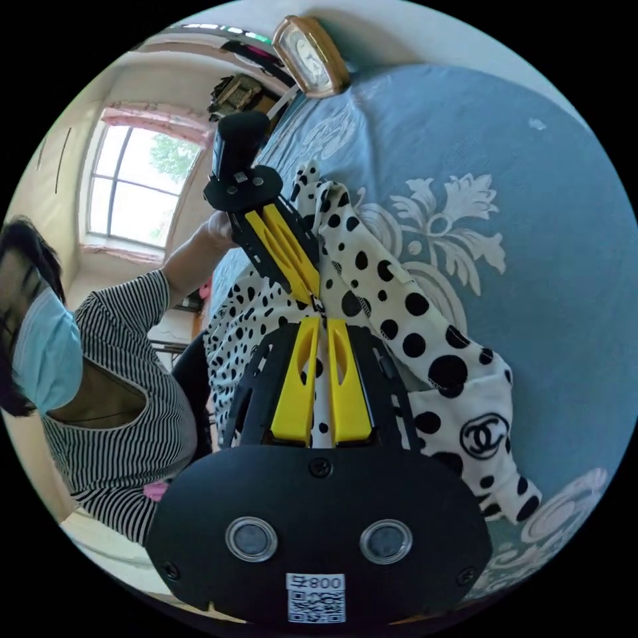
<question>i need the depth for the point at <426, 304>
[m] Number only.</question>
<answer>0.145</answer>
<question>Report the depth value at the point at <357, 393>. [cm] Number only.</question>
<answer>7.4</answer>
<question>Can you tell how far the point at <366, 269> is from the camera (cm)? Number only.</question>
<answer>20.1</answer>
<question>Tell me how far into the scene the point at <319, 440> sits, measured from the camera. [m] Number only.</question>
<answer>0.204</answer>
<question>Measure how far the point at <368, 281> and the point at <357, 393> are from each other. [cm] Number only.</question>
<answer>15.3</answer>
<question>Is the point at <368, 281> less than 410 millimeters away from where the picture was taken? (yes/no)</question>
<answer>yes</answer>
